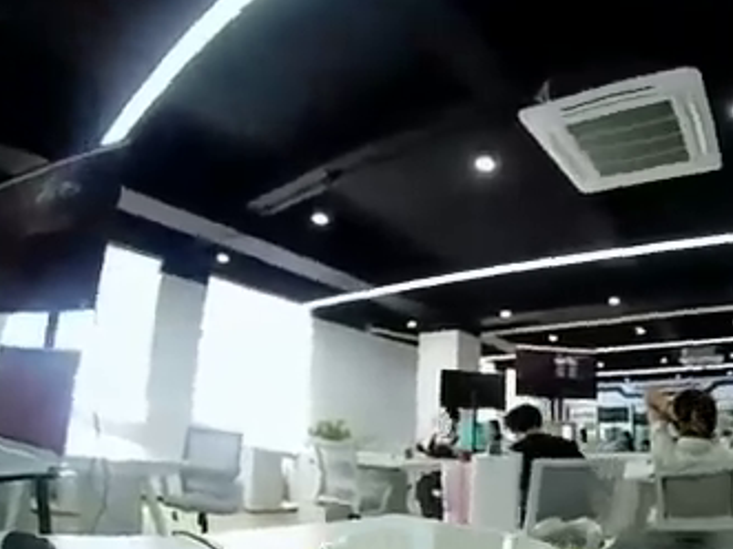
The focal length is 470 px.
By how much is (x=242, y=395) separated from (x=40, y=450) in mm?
4504

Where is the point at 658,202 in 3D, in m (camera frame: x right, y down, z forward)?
(2.355, -0.685, 3.288)

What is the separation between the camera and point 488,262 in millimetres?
4881

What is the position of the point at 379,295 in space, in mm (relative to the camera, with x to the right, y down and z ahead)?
(164, 256, 5746)

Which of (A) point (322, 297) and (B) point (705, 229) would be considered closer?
(B) point (705, 229)

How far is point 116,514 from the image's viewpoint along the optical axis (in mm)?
2152

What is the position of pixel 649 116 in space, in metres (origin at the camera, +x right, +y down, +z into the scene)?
(1.450, -0.913, 2.065)

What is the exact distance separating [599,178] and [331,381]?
413.8 centimetres

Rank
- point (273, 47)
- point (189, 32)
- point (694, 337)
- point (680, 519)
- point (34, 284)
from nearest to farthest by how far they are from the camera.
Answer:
1. point (34, 284)
2. point (680, 519)
3. point (189, 32)
4. point (273, 47)
5. point (694, 337)

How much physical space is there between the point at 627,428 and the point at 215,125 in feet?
16.347

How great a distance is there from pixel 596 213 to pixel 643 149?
1395 mm

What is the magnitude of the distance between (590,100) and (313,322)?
4605 mm

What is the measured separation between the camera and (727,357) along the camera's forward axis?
455.2cm

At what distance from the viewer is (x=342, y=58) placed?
2559 millimetres

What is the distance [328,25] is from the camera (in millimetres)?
2315

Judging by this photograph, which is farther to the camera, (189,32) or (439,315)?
(439,315)

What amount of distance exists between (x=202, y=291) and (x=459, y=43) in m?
3.913

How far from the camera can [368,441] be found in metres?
5.737

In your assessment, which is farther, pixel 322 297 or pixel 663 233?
pixel 322 297

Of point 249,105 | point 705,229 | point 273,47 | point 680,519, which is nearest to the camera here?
point 680,519

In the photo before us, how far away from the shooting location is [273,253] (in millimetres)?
4952

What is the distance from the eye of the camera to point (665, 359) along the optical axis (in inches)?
192.44

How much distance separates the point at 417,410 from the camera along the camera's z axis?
633.9cm
